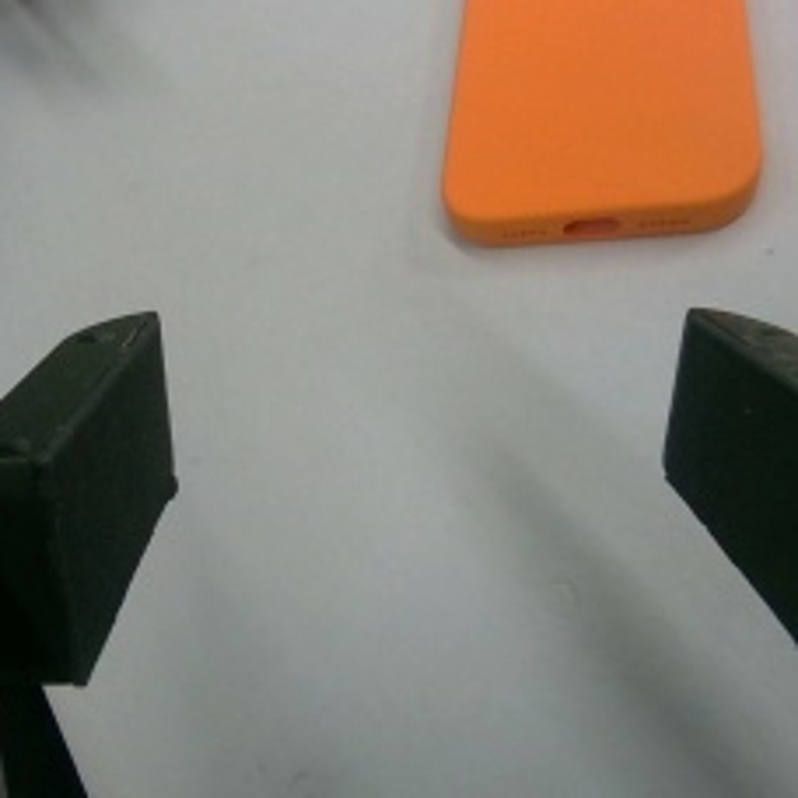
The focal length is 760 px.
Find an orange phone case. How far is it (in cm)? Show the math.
Pixel: (600, 148)
Opposite edges: (456, 101), (754, 101)
Apparent span = 754 − 456 = 298 px
Actual span ≈ 7.2 cm
Distance from the camera = focal length × actual span ÷ apparent span = 760 × 7.2 ÷ 298 = 18.4 cm
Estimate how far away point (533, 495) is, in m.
0.156
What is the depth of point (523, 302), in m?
0.180
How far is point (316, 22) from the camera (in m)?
0.261
